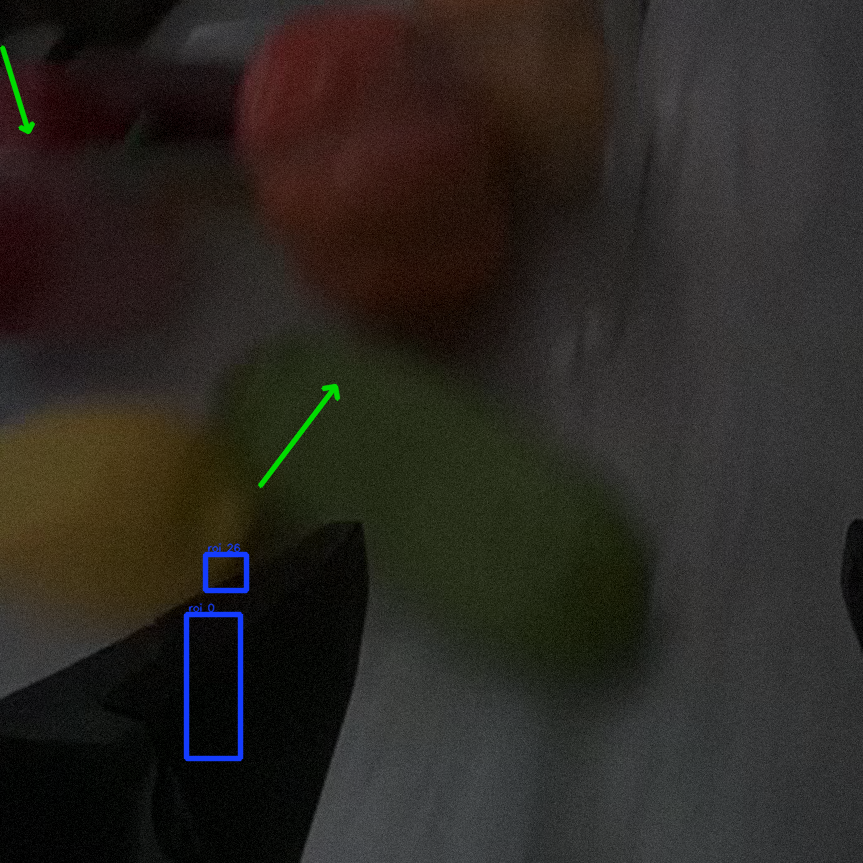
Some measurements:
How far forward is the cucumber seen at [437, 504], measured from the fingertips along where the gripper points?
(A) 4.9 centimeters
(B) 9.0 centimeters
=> (A)
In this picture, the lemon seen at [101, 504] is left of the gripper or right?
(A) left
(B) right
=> (A)
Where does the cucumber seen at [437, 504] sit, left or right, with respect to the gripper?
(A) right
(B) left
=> (B)
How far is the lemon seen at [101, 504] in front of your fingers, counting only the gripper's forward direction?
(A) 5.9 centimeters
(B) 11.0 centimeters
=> (A)
